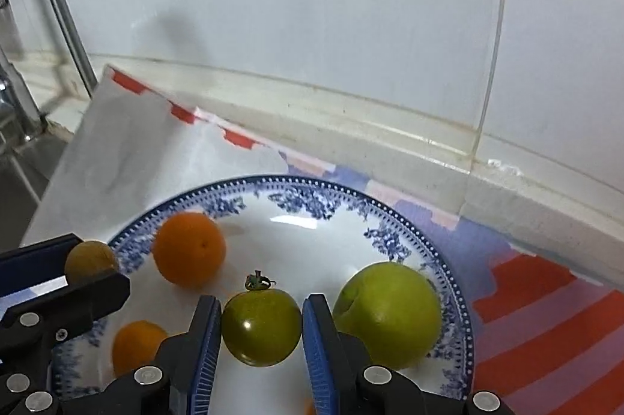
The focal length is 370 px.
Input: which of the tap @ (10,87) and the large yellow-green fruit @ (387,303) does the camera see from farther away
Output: the tap
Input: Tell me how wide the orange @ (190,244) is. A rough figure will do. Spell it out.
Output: four centimetres
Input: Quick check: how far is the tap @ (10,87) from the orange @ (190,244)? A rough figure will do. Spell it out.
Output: thirty-eight centimetres
